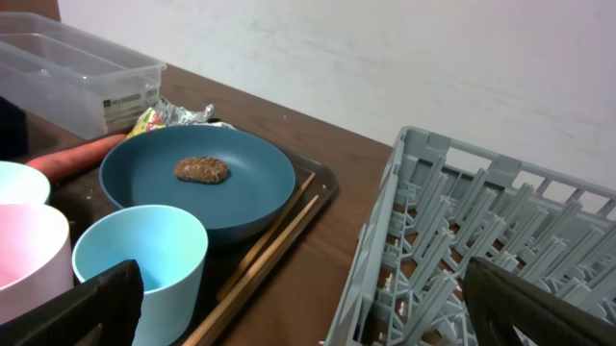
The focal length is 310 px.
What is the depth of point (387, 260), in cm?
32.8
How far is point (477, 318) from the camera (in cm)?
8.7
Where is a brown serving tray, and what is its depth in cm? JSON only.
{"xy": [78, 198], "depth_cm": 33.0}
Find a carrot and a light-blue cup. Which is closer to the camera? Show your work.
Carrot: pixel (63, 163), depth: about 33.7 cm
Light-blue cup: pixel (152, 234), depth: about 23.0 cm
Comparison: 23.0 < 33.7
Closer to the camera: light-blue cup
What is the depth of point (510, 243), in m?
0.38
